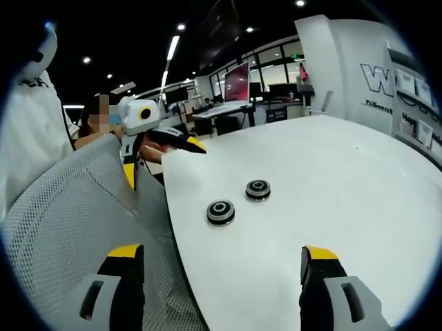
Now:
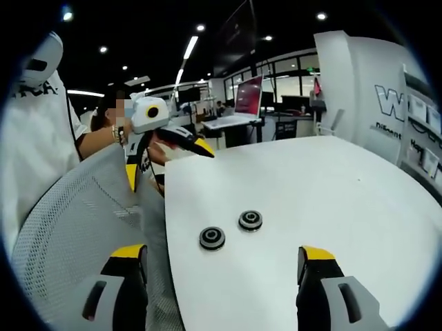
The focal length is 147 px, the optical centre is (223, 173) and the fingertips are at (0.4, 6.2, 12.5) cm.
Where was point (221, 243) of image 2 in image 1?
[230, 215]
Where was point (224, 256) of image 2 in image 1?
[234, 229]
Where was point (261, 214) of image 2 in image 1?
[268, 182]
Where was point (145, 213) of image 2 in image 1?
[145, 208]
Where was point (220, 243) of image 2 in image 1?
[230, 215]
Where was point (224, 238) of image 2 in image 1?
[233, 210]
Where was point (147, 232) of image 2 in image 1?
[148, 225]
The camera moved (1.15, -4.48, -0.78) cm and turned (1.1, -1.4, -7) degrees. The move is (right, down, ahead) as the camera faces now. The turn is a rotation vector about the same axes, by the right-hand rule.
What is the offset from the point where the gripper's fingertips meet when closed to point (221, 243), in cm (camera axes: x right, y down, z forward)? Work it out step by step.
Same point in image 1: (230, 215)
Lens distortion: too large to triangulate
Depth by eye: about 21.0 cm
Right of the camera: about -0.3 cm
Down from the camera: about 10.8 cm
From the fingertips = (right, down, depth) - fingertips = (-0.3, 10.8, 21.0) - (0.4, 6.2, 12.5) = (-0.7, 4.6, 8.5) cm
Between the fingers? no
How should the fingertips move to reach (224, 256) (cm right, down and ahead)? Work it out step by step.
Same point in image 1: (234, 229)
Lens distortion: too large to triangulate
Depth by eye: about 20.3 cm
Right of the camera: about 0.3 cm
Down from the camera: about 12.9 cm
From the fingertips = (right, down, depth) - fingertips = (0.3, 12.9, 20.3) - (0.4, 6.2, 12.5) = (-0.1, 6.7, 7.8) cm
Between the fingers? no
